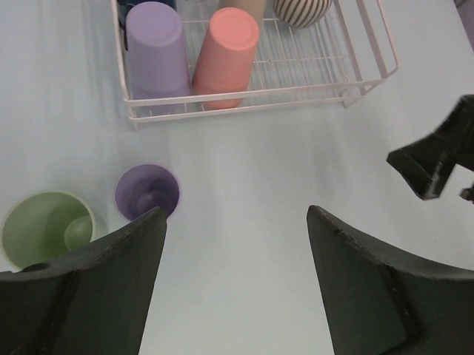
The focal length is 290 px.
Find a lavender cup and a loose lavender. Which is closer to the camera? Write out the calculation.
Lavender cup: pixel (156, 55), depth ≈ 32.7 cm
Loose lavender: pixel (147, 192), depth ≈ 43.6 cm
Comparison: 32.7 < 43.6
Closer to the camera: lavender cup
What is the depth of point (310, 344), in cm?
43.9
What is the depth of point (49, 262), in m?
0.080
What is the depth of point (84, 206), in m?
0.332
